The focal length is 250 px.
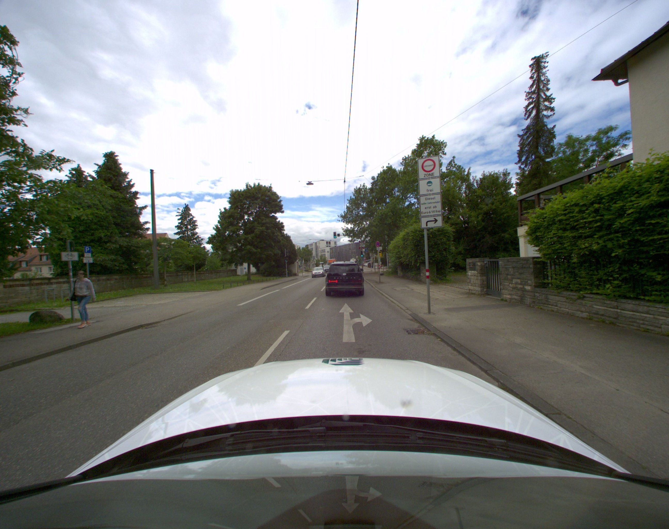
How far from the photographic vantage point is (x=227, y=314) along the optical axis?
28.9ft

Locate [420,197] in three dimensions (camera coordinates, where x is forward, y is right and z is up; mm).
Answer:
(7246, 2346, 1877)

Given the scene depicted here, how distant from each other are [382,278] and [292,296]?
1191 cm

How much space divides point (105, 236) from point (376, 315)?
882 inches

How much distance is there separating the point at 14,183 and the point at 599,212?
1270 cm

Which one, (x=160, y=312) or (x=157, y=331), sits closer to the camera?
(x=157, y=331)

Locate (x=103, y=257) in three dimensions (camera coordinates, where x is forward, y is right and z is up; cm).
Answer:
(1788, -1682, 37)

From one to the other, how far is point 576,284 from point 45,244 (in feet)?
42.8

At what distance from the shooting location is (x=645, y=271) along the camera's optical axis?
14.6ft

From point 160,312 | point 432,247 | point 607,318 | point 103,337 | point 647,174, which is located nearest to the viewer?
point 647,174

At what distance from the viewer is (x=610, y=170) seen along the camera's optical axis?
503 centimetres

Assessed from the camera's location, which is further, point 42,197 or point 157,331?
point 42,197

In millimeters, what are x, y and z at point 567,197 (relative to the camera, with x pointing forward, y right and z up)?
(5403, 4937, 1400)

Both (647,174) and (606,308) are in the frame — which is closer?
(647,174)

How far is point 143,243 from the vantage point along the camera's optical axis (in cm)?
2008

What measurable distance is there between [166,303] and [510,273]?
15.5m

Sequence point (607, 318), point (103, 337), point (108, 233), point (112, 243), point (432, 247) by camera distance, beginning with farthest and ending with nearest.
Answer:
point (112, 243)
point (108, 233)
point (432, 247)
point (103, 337)
point (607, 318)

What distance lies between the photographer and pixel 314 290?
15.0 m

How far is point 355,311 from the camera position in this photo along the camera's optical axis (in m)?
7.96

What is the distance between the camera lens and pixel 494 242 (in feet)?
62.4

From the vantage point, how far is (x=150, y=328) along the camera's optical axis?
7.77 metres

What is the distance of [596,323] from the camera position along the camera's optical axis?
4.99m

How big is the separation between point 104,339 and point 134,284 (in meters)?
18.7
